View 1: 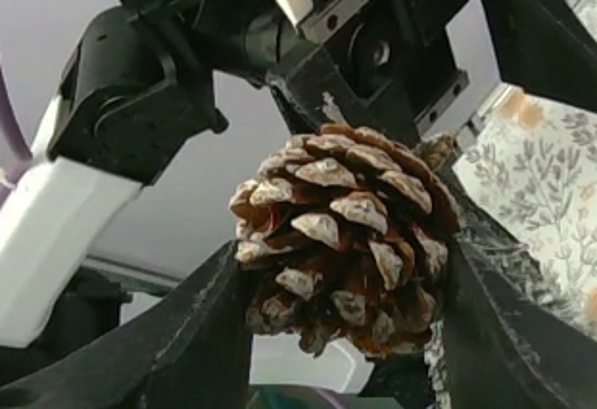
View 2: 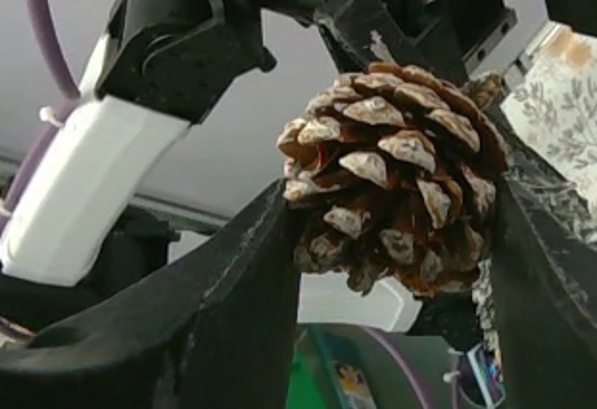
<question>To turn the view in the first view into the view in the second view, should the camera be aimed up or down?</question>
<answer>down</answer>
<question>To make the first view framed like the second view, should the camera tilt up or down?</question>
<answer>down</answer>
